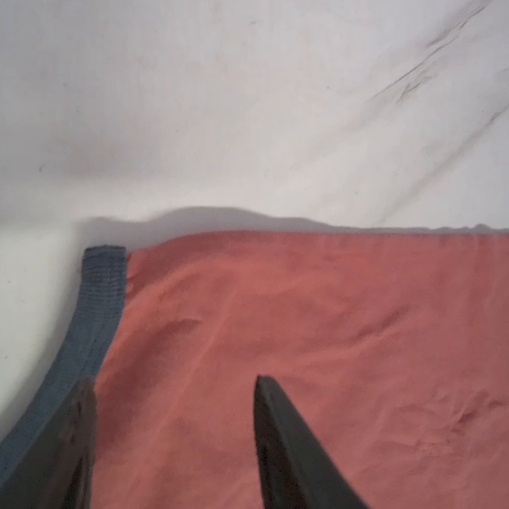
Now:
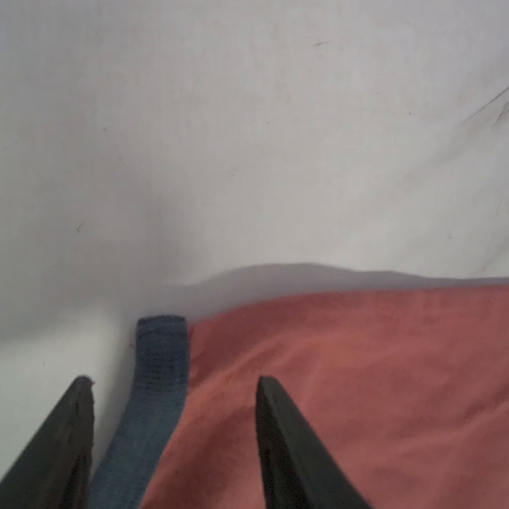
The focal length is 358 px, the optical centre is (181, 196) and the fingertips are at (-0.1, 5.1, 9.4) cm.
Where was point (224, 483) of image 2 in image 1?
[155, 380]
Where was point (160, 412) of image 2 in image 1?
[101, 319]
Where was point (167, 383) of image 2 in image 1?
[107, 295]
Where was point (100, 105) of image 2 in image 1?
[61, 62]
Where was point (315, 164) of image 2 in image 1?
[246, 126]
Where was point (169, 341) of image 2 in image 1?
[109, 263]
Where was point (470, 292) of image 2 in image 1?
[364, 237]
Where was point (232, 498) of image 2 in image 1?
[161, 390]
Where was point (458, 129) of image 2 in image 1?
[367, 103]
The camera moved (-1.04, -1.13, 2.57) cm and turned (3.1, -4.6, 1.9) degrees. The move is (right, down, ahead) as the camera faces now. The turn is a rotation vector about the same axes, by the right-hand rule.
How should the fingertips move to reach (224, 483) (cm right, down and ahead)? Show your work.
Same point in image 1: (155, 380)
Lens distortion: small
Without the rotation = (155, 380) rotated by (-3.1, 4.6, -1.9) degrees = (190, 405)
Disparity in y = 405 - 483 = -78 px
Pixels from centre = 405 - 196 = 209 px
Depth = (focal length * move down - pixels from centre * move ahead) / disparity = (358 * (-1.13) - 209 * 2.57) / (-78) = (-404.54 - 537.13) / (-78) = -941.67 / (-78) = 12.1 cm
Right of the camera ~ 1.5 cm
Down from the camera ~ 9.1 cm
From the fingertips = (right, down, depth) - fingertips = (1.5, 9.1, 12.1) - (-0.1, 5.1, 9.4) = (1.6, 4.0, 2.7) cm
Would closing now pinch that exact spot? no
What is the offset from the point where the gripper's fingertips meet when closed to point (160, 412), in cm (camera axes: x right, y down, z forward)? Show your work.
Same point in image 1: (101, 319)
Lens distortion: small
Without the rotation = (101, 319) rotated by (-3.1, 4.6, -1.9) degrees = (134, 341)
Disparity in y = 341 - 412 = -71 px
Pixels from centre = 341 - 196 = 145 px
Depth = (focal length * move down - pixels from centre * move ahead) / disparity = (358 * (-1.13) - 145 * 2.57) / (-71) = (-404.54 - 372.65) / (-71) = -777.19 / (-71) = 10.9 cm
Right of the camera ~ -0.7 cm
Down from the camera ~ 6.1 cm
From the fingertips = (right, down, depth) - fingertips = (-0.7, 6.1, 10.9) - (-0.1, 5.1, 9.4) = (-0.6, 1.0, 1.5) cm
Would closing now pinch that exact spot? maybe
